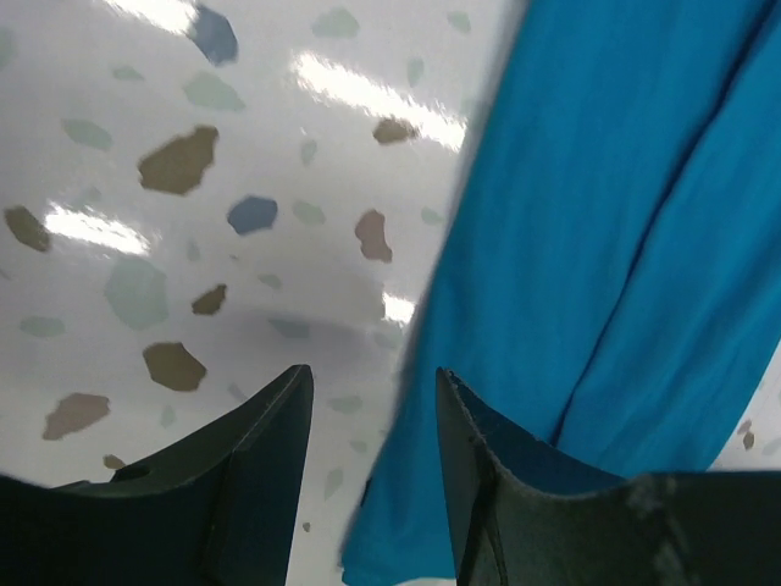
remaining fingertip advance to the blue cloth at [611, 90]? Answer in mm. 89 millimeters.
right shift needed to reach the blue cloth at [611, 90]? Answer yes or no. Yes.
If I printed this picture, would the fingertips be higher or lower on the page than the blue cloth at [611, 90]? Lower.
